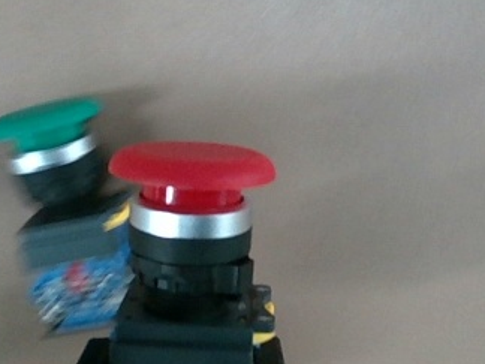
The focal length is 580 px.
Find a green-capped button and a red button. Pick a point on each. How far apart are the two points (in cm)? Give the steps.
Green-capped button: pixel (48, 125), depth ≈ 20.0 cm
Red button: pixel (189, 177), depth ≈ 13.4 cm
Difference across the image ≈ 5.4 cm
Depth difference = 20.0 − 13.4 = 6.6 cm
Total distance = √(difference across the image² + depth difference²) = √(5.4² + 6.6²) = 8.5 cm
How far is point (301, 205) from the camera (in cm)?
22.7
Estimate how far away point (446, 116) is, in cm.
21.7
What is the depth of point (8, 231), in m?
0.235
